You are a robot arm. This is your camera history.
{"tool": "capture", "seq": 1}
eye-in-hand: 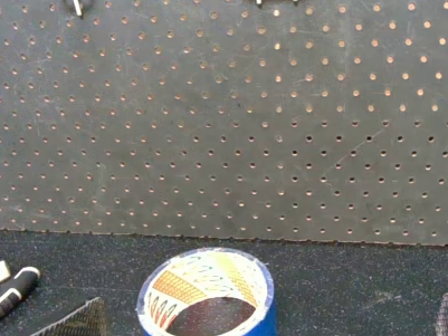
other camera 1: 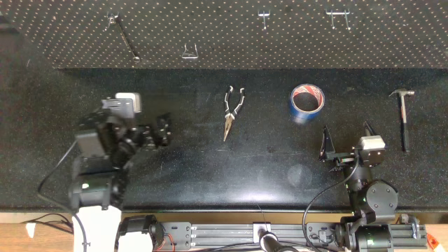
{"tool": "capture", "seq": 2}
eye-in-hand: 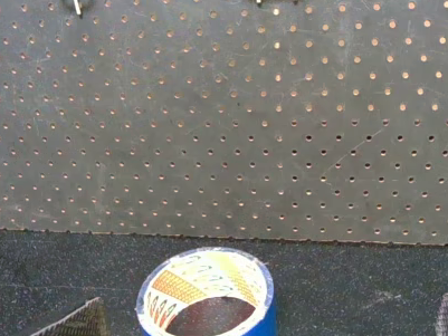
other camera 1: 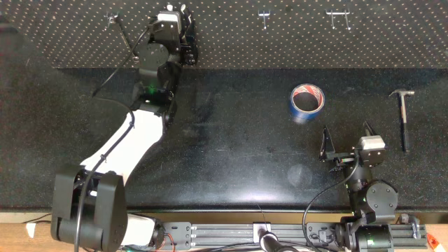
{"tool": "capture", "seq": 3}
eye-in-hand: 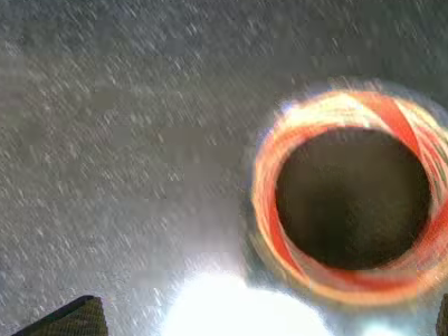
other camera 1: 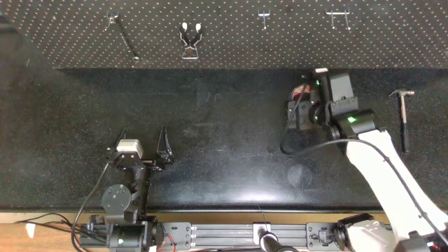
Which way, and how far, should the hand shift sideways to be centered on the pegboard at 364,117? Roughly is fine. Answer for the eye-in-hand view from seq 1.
right: 0.07 meters
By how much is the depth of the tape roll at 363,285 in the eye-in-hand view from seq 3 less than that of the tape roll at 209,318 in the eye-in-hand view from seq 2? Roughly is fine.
0.15 meters
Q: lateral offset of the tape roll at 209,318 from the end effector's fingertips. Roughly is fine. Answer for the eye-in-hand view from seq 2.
left: 0.05 meters
